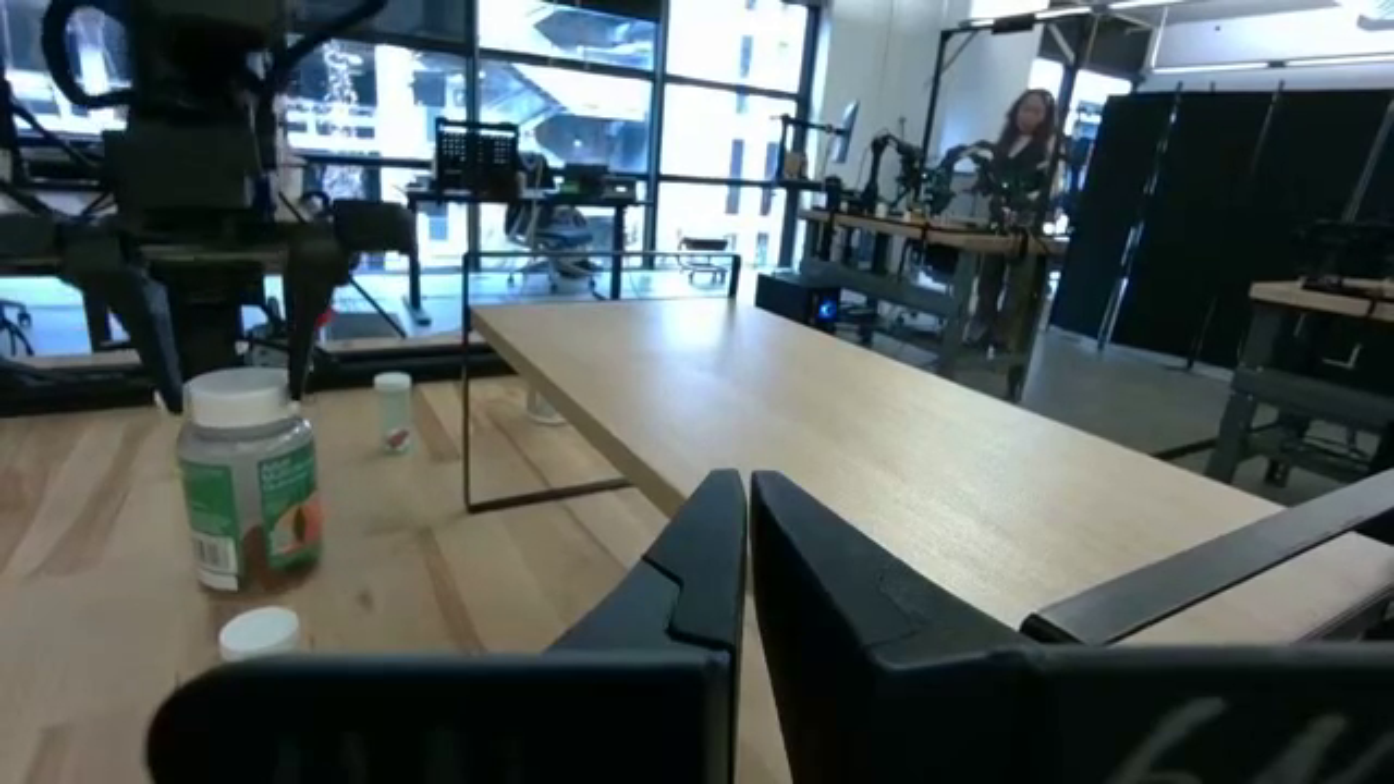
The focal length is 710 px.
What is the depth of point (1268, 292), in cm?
223.5
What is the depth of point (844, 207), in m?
3.847
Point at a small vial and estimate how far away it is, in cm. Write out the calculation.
Location: (388, 382)
Edge pixels: (393, 373), (393, 451)
Span in pixels = 451 - 373 = 78 px
True span ~ 6.4 cm
Depth = focal length * true span / span in pixels = 710 * 6.4 / 78 = 58.3 cm
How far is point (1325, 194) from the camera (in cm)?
355.1
